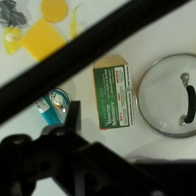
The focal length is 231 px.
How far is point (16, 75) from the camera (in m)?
0.441
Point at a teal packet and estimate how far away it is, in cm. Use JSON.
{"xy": [50, 116], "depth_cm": 42.9}
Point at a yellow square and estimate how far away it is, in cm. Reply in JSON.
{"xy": [43, 39], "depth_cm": 41.9}
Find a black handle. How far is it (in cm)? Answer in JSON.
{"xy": [191, 104], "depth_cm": 37.9}
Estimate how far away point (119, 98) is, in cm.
32.2
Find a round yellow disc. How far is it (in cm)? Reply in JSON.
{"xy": [54, 8], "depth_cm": 40.6}
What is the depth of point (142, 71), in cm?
43.5
